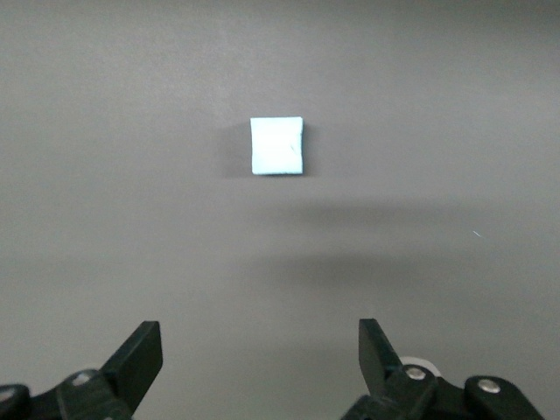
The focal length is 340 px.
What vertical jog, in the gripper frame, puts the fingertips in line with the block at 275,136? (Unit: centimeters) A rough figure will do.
up: 13 centimeters
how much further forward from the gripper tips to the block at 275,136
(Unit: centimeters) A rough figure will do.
approximately 23 centimeters
